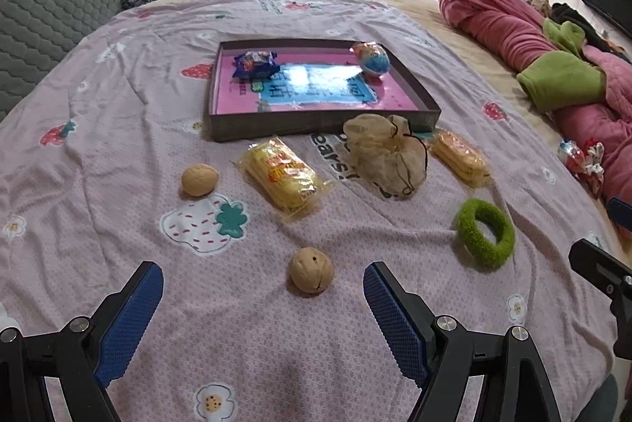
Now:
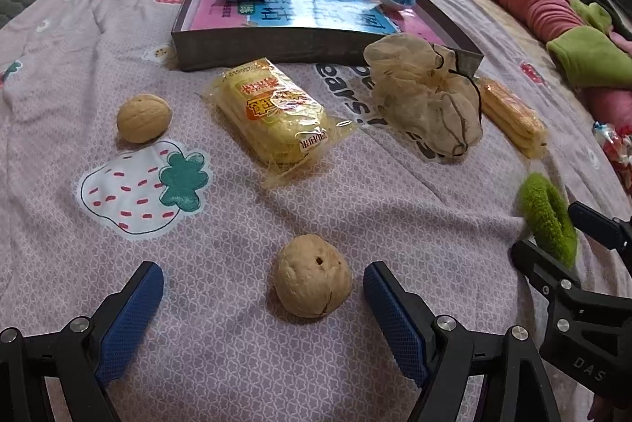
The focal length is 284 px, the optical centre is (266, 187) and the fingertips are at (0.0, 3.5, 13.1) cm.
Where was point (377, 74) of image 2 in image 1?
[351, 144]
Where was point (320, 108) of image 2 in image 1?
[313, 173]
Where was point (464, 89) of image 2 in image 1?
[415, 146]
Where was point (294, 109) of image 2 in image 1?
[297, 174]
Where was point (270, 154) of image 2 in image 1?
[284, 203]
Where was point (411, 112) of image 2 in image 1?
[374, 168]
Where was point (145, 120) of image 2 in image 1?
[203, 181]
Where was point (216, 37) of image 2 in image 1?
[240, 118]
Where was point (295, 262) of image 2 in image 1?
[301, 259]
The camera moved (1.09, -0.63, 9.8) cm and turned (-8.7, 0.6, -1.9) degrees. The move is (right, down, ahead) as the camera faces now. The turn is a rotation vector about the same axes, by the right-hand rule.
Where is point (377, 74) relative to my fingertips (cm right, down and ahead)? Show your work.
In image 1: (351, 144)
Lens distortion: too large to triangulate
Estimated depth: about 16.5 cm
Right of the camera: about 7.3 cm
Down from the camera: about -7.4 cm
From the fingertips = (right, down, depth) - fingertips = (7.3, -7.4, 16.5) - (0.0, 3.5, 13.1) = (7.3, -10.9, 3.4) cm
Between the fingers? no
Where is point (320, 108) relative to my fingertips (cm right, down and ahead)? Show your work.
In image 1: (313, 173)
Lens distortion: too large to triangulate
Estimated depth: about 14.6 cm
Right of the camera: about 2.9 cm
Down from the camera: about -4.2 cm
From the fingertips = (right, down, depth) - fingertips = (2.9, -4.2, 14.6) - (0.0, 3.5, 13.1) = (2.9, -7.7, 1.5) cm
Between the fingers? no
